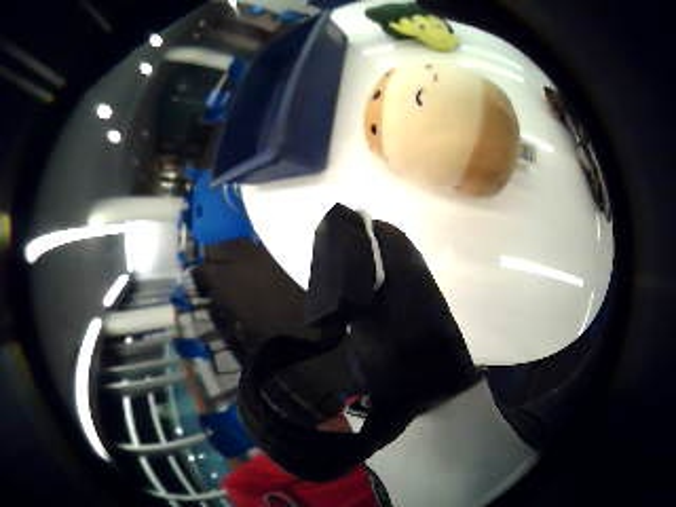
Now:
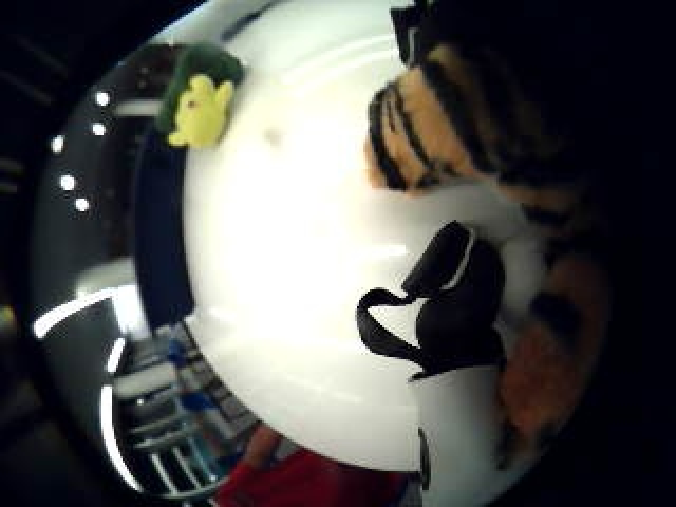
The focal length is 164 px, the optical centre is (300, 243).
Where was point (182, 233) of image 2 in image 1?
[335, 95]
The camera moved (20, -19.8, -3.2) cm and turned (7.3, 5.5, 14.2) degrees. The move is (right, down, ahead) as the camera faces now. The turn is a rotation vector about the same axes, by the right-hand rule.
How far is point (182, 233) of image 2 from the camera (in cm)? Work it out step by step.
Match in image 1: (335, 95)
Lens distortion: too large to triangulate
Estimated depth ≈ 26.6 cm
